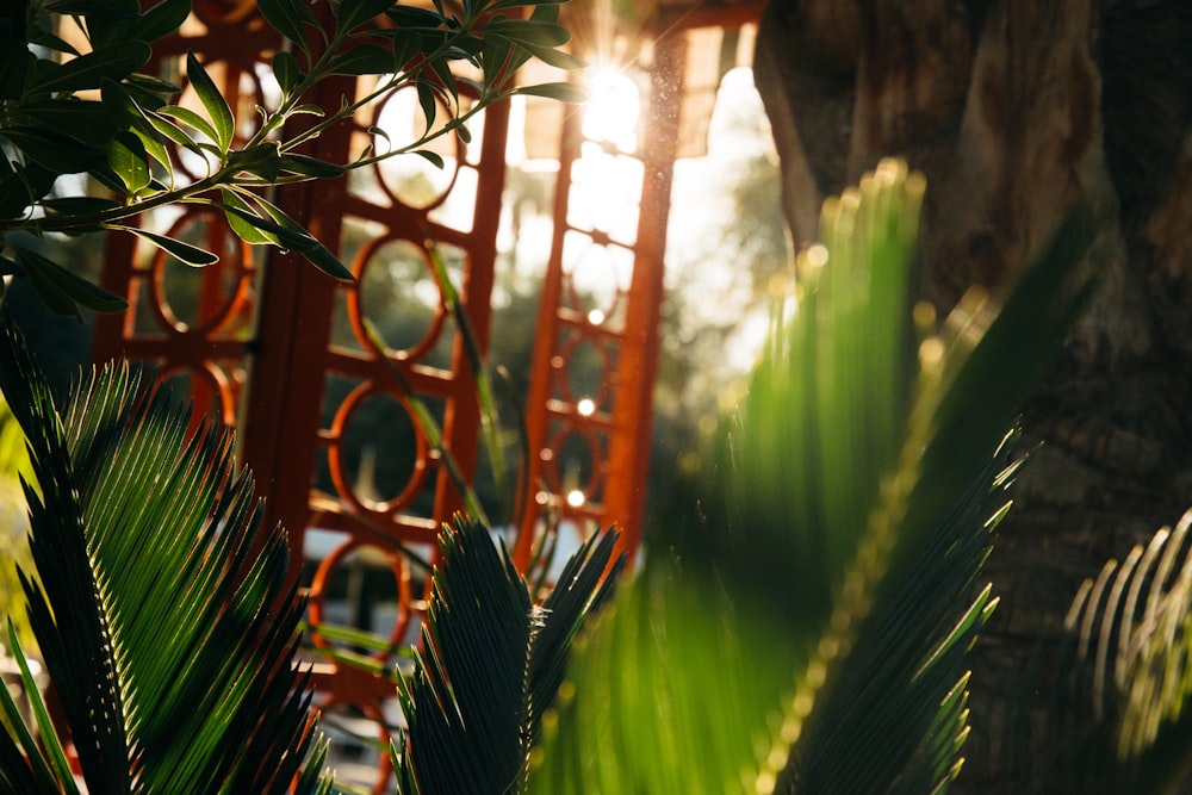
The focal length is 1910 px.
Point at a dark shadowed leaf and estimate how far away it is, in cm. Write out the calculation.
Pixel: (67, 285)
Edge pixels: (17, 259), (122, 311)
Size in pixels = √((122 − 17)² + (311 − 259)²) = 117 px
True size ≈ 7.2 cm
Distance from the camera = focal length × true size ÷ size in pixels = 1910 × 7.2 ÷ 117 = 117.5 cm
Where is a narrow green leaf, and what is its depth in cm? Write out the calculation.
Pixel: (94, 68)
Edge pixels: (29, 91), (149, 50)
Size in pixels = √((149 − 29)² + (91 − 50)²) = 127 px
True size ≈ 7.5 cm
Distance from the camera = focal length × true size ÷ size in pixels = 1910 × 7.5 ÷ 127 = 112.8 cm
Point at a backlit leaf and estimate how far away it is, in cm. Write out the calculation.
Pixel: (211, 103)
Edge pixels: (188, 51), (230, 146)
Size in pixels = √((230 − 188)² + (146 − 51)²) = 104 px
True size ≈ 6.4 cm
Distance from the camera = focal length × true size ÷ size in pixels = 1910 × 6.4 ÷ 104 = 117.5 cm
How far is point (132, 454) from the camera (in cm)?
129.3
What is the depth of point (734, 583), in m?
0.908
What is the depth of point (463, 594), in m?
1.440
